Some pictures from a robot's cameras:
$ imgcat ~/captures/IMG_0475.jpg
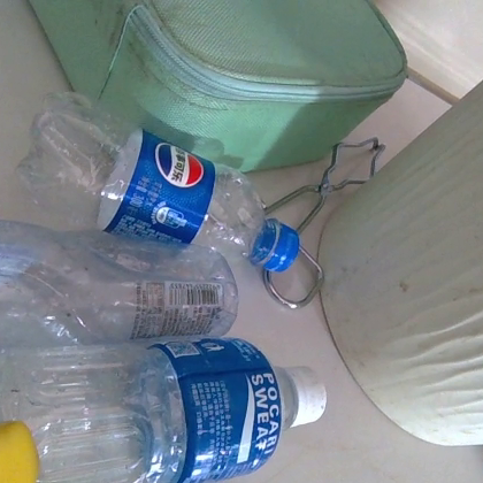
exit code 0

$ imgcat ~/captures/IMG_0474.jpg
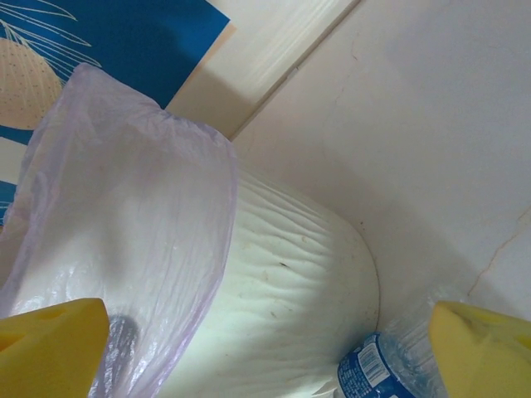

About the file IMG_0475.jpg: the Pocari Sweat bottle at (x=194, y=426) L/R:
left
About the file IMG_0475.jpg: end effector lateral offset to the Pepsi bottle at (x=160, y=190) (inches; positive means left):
1.8
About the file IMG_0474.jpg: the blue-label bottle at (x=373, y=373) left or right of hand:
right
